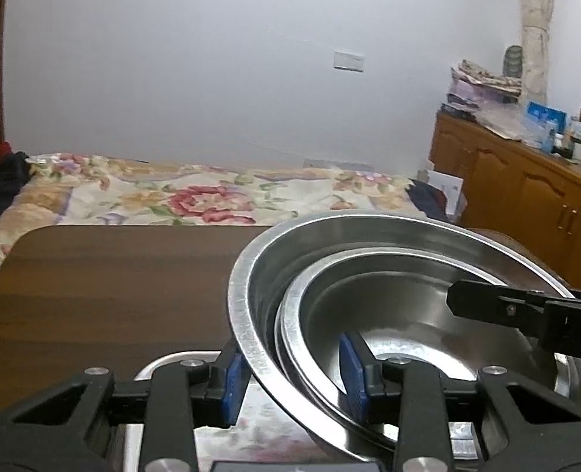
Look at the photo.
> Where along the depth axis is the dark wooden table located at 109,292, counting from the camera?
Approx. 0.4 m
